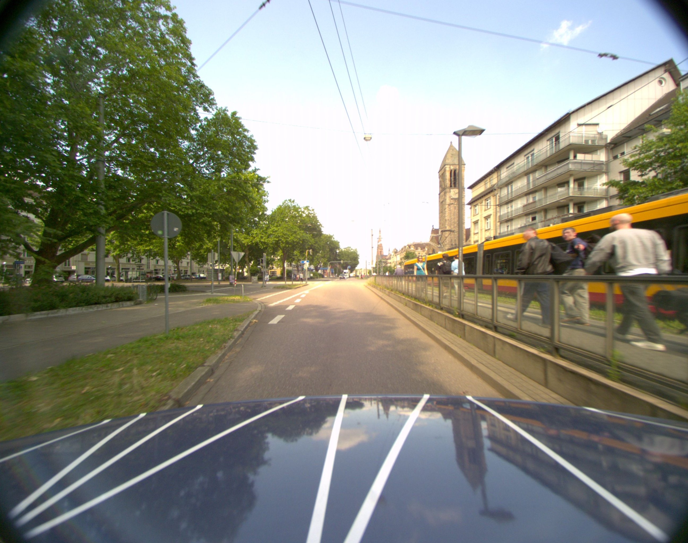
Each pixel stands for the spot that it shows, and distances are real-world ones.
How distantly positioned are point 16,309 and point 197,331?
5.67m

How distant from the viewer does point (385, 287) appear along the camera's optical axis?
16.0 m

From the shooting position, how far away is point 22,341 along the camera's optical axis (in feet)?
17.8

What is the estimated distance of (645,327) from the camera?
292cm

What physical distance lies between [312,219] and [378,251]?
32475 mm

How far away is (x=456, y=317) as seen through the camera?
17.5ft

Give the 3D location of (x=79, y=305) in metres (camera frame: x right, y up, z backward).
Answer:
(-9.41, -1.09, -8.54)

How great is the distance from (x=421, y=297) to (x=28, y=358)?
920cm

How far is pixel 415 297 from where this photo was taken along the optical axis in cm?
882

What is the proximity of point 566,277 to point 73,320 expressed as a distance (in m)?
13.2

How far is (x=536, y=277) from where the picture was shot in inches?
164

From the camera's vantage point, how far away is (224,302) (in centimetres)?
1317

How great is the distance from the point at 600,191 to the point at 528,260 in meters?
34.2

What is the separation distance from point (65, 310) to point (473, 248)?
19946 millimetres

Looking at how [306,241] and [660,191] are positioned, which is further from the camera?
[306,241]

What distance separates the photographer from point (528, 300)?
4.35 meters

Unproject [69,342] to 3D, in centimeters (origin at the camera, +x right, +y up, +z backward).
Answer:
(-613, -152, -537)

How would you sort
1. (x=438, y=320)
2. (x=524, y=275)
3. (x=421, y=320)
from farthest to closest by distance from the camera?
1. (x=421, y=320)
2. (x=438, y=320)
3. (x=524, y=275)

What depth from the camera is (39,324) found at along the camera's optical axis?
7124mm

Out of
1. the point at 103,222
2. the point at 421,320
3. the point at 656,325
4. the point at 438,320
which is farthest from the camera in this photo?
the point at 103,222

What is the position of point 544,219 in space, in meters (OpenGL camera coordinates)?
(24.86, 6.82, -30.17)

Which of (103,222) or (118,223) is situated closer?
(103,222)

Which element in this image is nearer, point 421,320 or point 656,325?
point 656,325
